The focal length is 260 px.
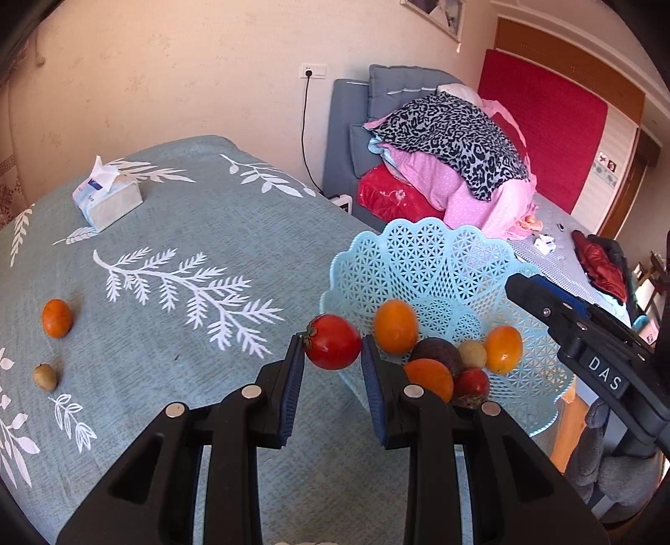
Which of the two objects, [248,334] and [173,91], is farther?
[173,91]

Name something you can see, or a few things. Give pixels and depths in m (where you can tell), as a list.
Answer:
- small brownish fruit (45,376)
- light blue lattice basket (419,260): 0.250 m
- teal leaf-print cloth (189,218): 0.293 m
- orange fruit (57,317)
- tissue box (107,199)
- red fruit (335,348): 0.112 m

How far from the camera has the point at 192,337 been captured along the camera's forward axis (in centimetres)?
18.9

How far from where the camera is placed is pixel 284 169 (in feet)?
4.687

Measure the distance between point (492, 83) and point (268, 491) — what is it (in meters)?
3.946

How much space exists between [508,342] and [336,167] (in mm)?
1567

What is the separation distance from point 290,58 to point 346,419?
1.478m

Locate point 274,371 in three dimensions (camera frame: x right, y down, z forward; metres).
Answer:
(-0.022, 0.036, 0.093)

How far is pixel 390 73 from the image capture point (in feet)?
3.728

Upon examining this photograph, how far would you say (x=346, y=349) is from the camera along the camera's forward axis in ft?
0.373

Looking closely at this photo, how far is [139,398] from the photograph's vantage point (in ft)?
0.462

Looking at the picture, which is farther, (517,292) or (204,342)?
(204,342)

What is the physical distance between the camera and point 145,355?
16.7 centimetres

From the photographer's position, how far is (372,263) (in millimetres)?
232

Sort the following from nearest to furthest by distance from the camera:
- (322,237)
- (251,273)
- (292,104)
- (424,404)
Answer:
(424,404) → (251,273) → (322,237) → (292,104)

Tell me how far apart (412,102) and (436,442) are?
170.9cm

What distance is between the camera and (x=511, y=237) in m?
1.047

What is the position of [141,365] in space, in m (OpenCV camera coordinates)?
(-0.155, 0.072, 0.160)
